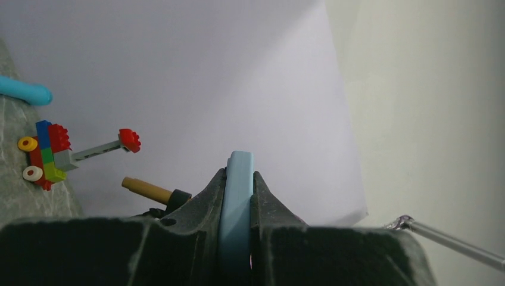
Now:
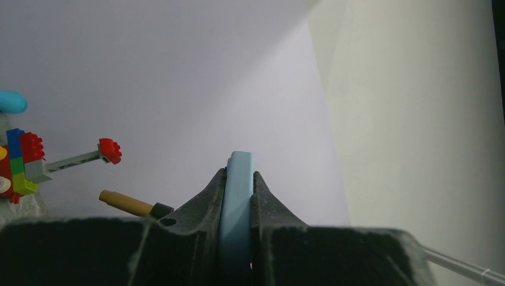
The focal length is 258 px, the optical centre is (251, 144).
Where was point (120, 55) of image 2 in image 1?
[136, 45]
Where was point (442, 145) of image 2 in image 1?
[467, 129]
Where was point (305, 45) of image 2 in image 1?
[321, 28]
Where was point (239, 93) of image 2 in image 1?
[253, 80]
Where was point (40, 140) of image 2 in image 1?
[66, 131]
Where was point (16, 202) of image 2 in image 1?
[49, 189]
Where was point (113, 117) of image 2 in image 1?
[131, 106]
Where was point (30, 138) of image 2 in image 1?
[57, 129]
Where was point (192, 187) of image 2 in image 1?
[208, 174]
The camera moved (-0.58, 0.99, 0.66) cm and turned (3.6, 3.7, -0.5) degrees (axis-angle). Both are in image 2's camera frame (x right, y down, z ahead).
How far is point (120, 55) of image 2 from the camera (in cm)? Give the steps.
In image 1: (136, 45)
Lens distortion: small
Corrected for the turn = (136, 45) rotated by (-3.6, -3.7, 0.5) degrees = (119, 59)
Parallax in y = 59 − 55 = 4 px, too small to triangulate
Depth by eye ≈ 66.3 cm
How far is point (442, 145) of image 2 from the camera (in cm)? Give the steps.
In image 1: (467, 129)
Lens distortion: small
Corrected for the turn = (467, 129) rotated by (-3.6, -3.7, 0.5) degrees = (440, 147)
Parallax in x = 440 − 442 = -2 px, too small to triangulate
Depth by eye ≈ 126.7 cm
